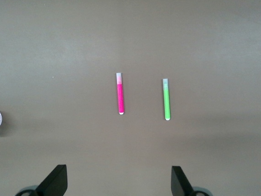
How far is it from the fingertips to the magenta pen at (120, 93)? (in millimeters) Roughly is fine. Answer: 424
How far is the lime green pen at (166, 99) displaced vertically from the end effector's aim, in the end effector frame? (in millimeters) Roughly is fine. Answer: 32 up
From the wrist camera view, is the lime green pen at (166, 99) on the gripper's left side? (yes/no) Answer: No
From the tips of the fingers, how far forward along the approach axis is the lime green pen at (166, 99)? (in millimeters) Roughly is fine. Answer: 410
